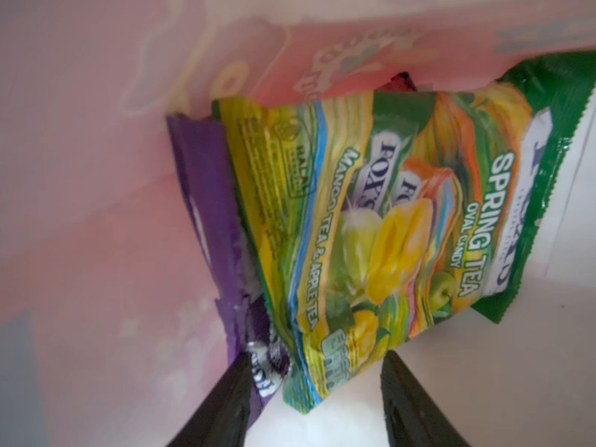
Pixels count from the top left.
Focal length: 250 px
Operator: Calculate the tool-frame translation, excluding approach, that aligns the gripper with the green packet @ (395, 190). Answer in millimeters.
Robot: right 25 mm / up 60 mm
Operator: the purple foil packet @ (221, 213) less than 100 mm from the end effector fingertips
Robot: yes
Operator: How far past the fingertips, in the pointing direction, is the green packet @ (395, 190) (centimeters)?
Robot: 1.6 cm
